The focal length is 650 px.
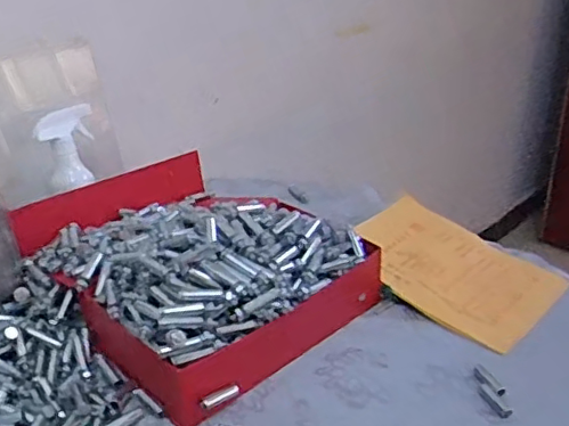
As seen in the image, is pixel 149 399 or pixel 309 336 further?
pixel 309 336

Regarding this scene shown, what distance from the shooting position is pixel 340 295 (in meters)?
0.766

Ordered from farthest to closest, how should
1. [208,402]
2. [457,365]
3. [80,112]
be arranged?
[80,112]
[457,365]
[208,402]

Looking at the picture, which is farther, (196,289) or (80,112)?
(80,112)

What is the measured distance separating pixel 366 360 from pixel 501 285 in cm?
23.1

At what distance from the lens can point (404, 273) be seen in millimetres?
822

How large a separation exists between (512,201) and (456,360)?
1868 millimetres

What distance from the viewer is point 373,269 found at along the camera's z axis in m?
0.783

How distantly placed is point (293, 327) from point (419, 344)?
14.2cm

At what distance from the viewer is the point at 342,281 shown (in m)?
0.767

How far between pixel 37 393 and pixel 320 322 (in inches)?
12.33

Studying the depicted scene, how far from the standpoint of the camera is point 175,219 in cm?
75.3

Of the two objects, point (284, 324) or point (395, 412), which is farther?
point (284, 324)

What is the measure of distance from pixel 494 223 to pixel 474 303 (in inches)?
79.75

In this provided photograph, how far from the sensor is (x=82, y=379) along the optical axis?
0.675 metres

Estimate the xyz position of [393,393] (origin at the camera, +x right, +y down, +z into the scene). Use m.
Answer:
(0.111, 0.184, 0.662)

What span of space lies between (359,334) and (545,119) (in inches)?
67.46

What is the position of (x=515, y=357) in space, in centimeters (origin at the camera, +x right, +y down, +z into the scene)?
(24.7, 15.4, 69.8)

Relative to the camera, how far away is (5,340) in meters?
0.682

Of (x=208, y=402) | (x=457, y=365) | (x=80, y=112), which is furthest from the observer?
(x=80, y=112)

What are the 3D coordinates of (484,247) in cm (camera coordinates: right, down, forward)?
(26.8, 4.7, 87.8)

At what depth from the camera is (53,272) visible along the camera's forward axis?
757 millimetres

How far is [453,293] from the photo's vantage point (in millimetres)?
800
